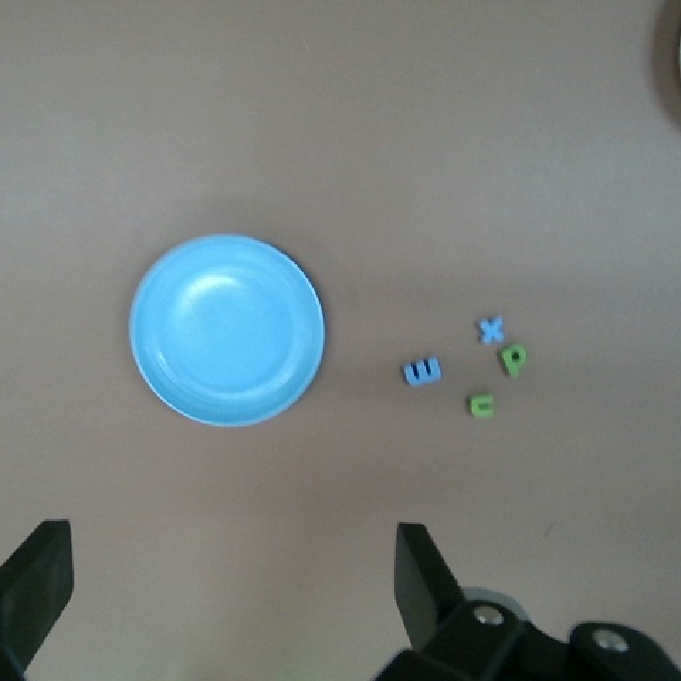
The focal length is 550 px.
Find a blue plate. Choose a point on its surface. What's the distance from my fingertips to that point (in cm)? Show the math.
Where the fingertips would meet: pixel (233, 554), depth ~ 16.4 cm
Blue plate: pixel (227, 318), depth ~ 58.8 cm
Forward = object depth - fingertip depth = 58.8 - 16.4 = 42.4 cm
Right of the fingertips ~ -3.3 cm
Down from the fingertips ~ -9.2 cm
Total distance = sqrt(forward**2 + right**2 + down**2) = sqrt(42.4**2 + (-3.3)**2 + (-9.2)**2) = 43.5 cm
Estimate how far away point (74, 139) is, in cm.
55.6
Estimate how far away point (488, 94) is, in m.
0.554
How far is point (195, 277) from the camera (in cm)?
57.9
